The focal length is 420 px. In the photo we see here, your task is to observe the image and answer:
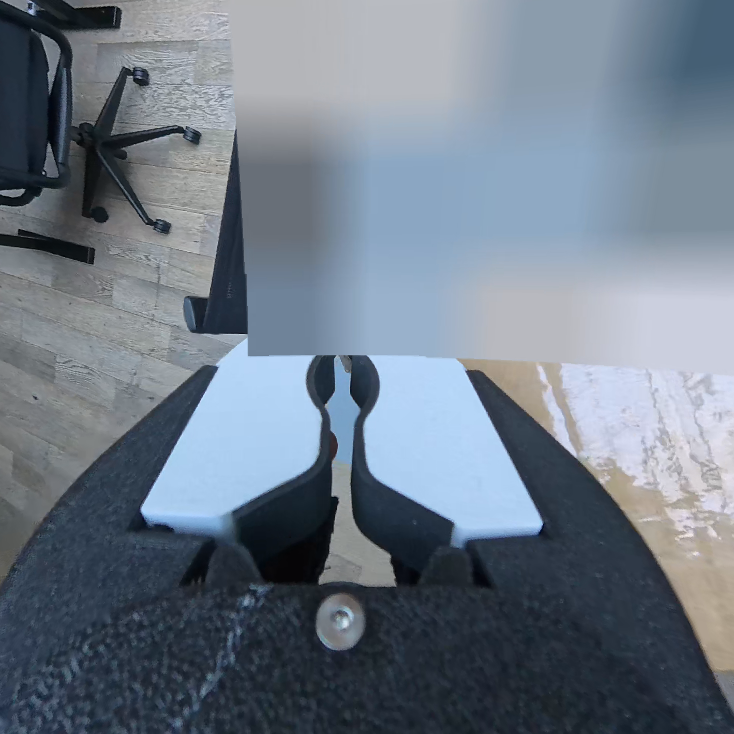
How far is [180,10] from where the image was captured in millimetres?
1536

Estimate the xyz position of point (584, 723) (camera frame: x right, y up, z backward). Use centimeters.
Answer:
(2.1, -3.5, -4.6)

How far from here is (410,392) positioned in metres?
0.09

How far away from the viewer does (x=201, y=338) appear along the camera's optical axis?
67.88 inches

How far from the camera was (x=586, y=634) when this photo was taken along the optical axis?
2.08 inches

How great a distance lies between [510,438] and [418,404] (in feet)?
0.06

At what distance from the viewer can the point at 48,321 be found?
2062 mm

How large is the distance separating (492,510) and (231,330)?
17.45 inches

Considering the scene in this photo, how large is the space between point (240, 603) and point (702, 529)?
12.1cm

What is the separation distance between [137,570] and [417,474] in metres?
0.04

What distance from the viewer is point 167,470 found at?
7.0 cm

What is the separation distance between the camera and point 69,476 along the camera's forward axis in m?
2.16

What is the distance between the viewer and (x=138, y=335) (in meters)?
1.85

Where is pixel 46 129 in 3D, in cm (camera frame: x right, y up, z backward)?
(-101.9, 75.6, -120.5)

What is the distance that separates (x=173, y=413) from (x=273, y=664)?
0.05m

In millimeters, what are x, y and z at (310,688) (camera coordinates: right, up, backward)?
(-6, -33, -46)

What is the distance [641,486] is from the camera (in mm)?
120
